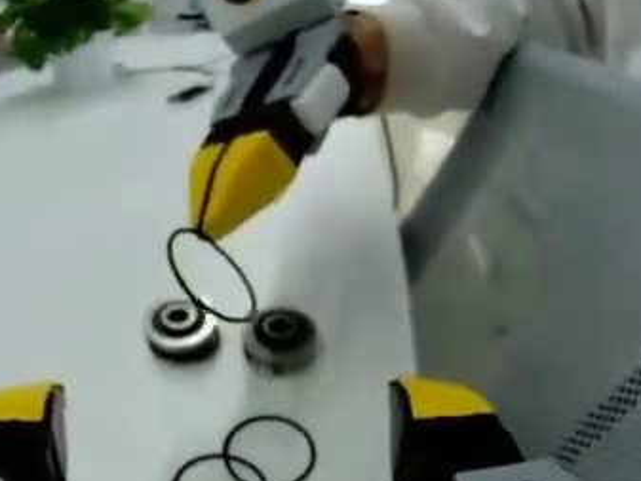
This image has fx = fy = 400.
depth reading for the point at <440, 320> (cm) ... 31.0
more distant: the point at <417, 40> or the point at <134, 23> ... point at <134, 23>
camera depth of the point at <482, 236> (cm) ... 29.5
